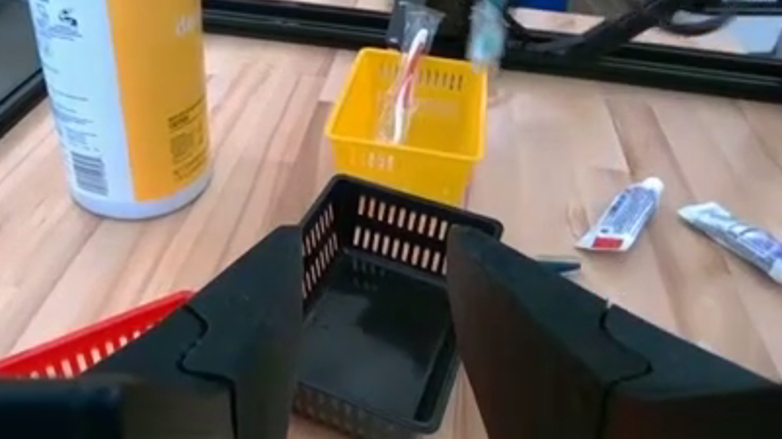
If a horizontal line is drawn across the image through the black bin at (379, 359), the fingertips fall above it.
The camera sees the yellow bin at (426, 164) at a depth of 45 centimeters.
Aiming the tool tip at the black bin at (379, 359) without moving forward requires 2 centimeters right and 18 centimeters down.
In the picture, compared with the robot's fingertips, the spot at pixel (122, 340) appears lower.
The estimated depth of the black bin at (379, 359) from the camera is 36 centimeters.
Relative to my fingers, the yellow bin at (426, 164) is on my right.
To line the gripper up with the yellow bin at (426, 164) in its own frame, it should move 6 centimeters right and 11 centimeters down.
